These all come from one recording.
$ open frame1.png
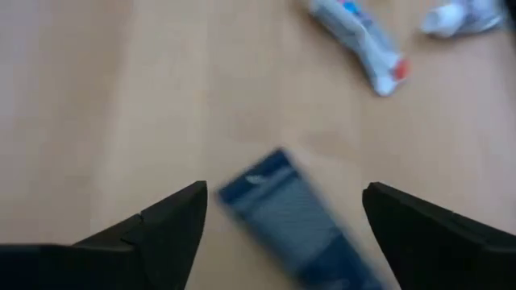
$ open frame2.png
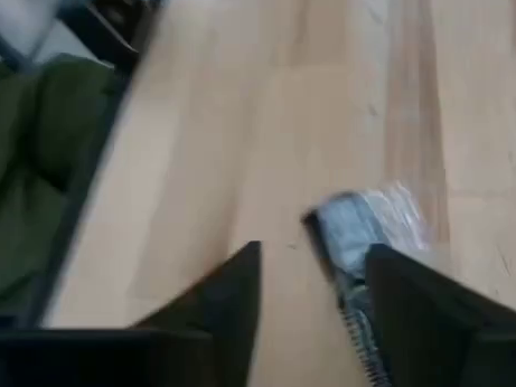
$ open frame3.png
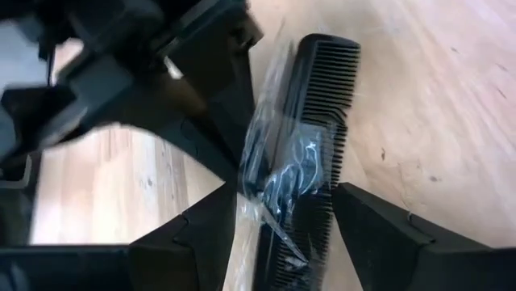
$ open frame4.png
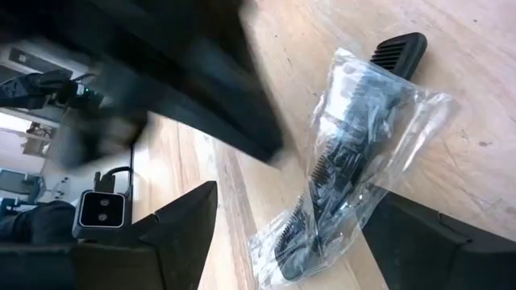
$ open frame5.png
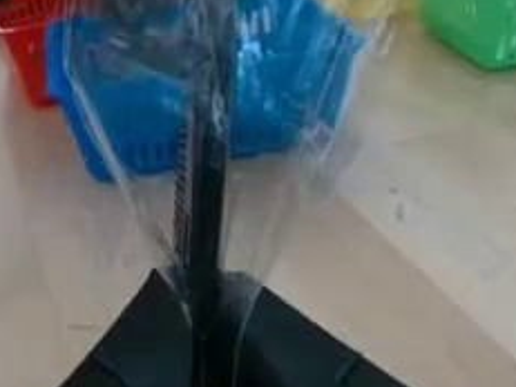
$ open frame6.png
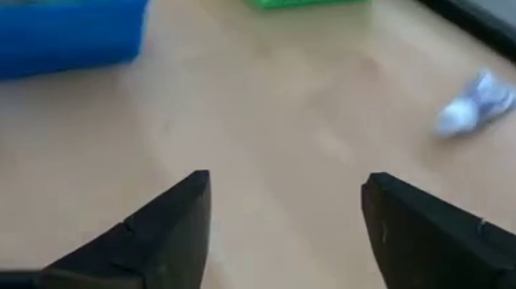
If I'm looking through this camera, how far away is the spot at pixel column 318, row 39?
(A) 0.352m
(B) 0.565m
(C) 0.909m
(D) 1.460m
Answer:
(A)
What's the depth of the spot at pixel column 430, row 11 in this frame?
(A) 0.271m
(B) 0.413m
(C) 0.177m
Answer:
(B)
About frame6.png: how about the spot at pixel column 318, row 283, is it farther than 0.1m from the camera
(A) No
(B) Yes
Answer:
(B)
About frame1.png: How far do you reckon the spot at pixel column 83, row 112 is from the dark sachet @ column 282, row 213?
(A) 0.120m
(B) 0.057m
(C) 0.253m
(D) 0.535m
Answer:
(A)
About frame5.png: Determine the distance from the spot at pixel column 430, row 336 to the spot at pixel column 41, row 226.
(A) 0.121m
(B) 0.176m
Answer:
(B)
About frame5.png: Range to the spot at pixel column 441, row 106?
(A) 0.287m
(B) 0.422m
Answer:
(B)
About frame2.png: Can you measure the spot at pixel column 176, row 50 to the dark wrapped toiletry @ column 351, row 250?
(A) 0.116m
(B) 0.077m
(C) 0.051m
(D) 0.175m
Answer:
(D)
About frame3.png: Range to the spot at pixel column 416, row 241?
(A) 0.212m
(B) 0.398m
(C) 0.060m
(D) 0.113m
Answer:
(C)
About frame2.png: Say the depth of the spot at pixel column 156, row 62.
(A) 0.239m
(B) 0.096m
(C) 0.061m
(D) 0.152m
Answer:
(A)
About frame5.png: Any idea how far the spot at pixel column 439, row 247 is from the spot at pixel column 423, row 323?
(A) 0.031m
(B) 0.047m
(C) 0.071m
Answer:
(B)
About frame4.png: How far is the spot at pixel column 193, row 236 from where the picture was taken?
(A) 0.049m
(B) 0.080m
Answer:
(B)
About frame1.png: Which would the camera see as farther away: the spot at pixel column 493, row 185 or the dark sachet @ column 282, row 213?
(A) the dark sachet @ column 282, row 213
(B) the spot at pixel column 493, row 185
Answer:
(B)
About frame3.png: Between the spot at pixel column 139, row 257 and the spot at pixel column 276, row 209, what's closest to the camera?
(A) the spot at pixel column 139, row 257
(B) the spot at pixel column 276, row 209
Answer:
(A)
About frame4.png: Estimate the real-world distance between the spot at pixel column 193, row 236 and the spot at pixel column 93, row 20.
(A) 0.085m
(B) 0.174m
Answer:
(A)
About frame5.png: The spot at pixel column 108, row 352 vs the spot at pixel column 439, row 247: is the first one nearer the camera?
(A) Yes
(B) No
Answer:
(A)
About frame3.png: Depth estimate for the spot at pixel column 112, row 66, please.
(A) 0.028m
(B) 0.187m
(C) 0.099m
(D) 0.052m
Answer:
(C)
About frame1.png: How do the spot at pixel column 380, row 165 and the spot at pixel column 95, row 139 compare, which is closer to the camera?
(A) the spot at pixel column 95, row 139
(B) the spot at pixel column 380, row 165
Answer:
(A)
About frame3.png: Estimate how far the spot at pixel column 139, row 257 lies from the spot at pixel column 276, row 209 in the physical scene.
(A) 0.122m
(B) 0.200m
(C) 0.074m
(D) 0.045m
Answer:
(C)
